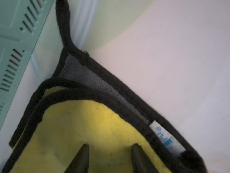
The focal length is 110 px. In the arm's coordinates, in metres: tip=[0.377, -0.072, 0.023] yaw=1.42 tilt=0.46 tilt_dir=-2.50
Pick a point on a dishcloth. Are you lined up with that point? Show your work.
Dishcloth: pixel (77, 127)
Going straight down, the gripper lands at: (111, 143)
Error right in the picture ≈ -0.029 m
Error up in the picture ≈ 0.013 m
Picture right, in the arm's axes = (cos(yaw), sin(yaw)) = (cos(1.42), sin(1.42)) = (0.150, 0.989)
Picture up, in the arm's axes = (-sin(yaw), cos(yaw)) = (-0.989, 0.150)
Move = error right × picture right + error up × picture up = -0.029 × (0.150, 0.989) + 0.013 × (-0.989, 0.150) = (-0.017, -0.027) m
Target = tip + move = (0.377, -0.072) + (-0.017, -0.027) = (0.360, -0.099) m
Distance to move = √((-0.017)² + (-0.027)²) = 0.032 m
Lined up (within 0.02 m)? 0.032 ≥ 0.02, so no
